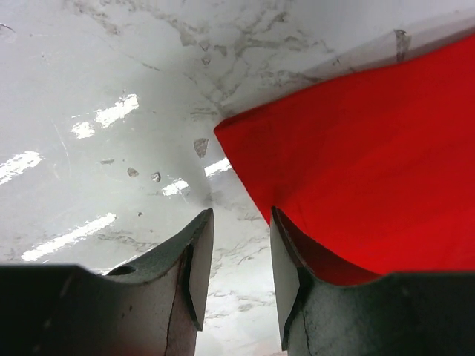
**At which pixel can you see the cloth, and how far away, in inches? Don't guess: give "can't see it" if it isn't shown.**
(371, 163), 6.0 inches

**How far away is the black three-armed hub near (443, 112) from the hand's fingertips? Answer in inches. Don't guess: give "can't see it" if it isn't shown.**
can't see it

